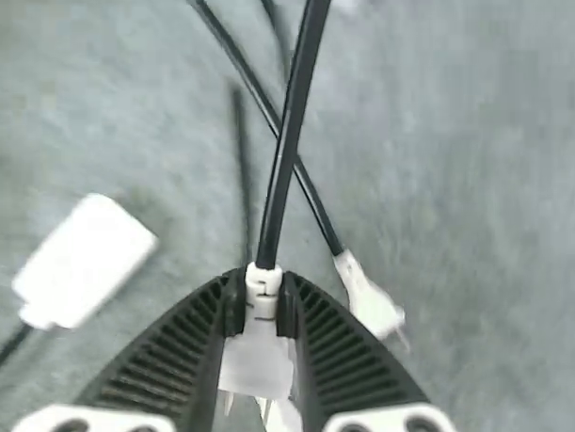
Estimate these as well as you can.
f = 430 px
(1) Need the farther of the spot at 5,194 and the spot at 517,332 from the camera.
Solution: The spot at 517,332
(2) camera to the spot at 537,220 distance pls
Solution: Roughly 221 mm
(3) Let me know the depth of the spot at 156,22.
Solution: Roughly 193 mm
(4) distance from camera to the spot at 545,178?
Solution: Roughly 221 mm
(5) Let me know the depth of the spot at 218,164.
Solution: Roughly 196 mm
